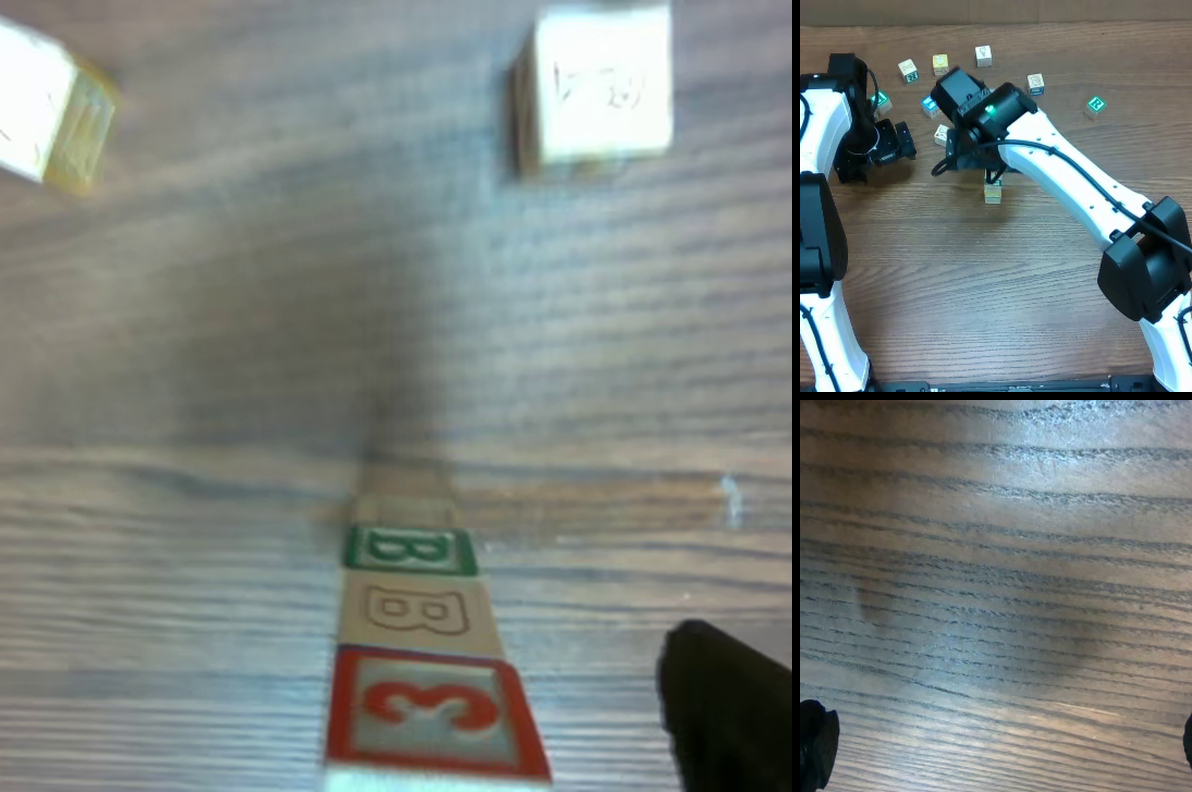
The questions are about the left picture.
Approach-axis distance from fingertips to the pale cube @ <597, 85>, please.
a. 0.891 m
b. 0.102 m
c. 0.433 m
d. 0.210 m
b.
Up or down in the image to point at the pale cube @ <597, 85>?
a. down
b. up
b.
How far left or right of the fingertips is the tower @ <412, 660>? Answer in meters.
Right by 0.011 m.
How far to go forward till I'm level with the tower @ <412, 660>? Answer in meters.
0.014 m.
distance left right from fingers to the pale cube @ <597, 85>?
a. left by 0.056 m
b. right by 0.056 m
b.
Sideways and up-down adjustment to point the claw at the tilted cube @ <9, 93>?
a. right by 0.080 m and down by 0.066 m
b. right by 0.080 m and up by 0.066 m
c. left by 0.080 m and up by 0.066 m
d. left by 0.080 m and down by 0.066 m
c.
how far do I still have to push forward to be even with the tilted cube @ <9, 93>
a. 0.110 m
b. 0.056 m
a.
